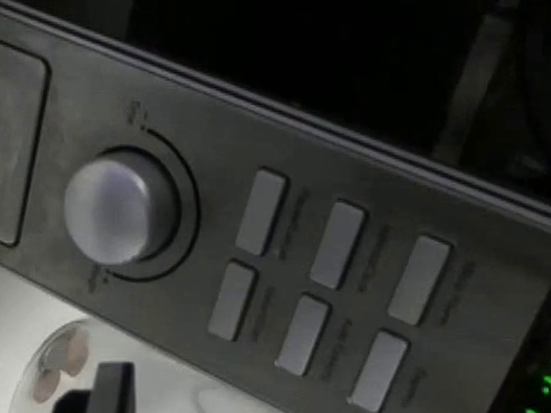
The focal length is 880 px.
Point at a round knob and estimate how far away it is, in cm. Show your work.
Position in the image: (116, 211)
Edge pixels: (65, 222), (175, 193)
Apparent size = √((175 − 65)² + (222 − 193)²) = 114 px
True size ≈ 3.2 cm
Distance from the camera = focal length × true size / apparent size = 880 × 3.2 / 114 = 24.7 cm
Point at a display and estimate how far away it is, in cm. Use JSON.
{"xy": [541, 397], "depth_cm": 20.5}
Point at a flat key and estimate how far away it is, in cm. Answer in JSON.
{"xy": [1, 141], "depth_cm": 26.2}
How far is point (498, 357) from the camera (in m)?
0.21
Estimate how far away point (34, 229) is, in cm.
26.6
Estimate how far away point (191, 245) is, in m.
0.24
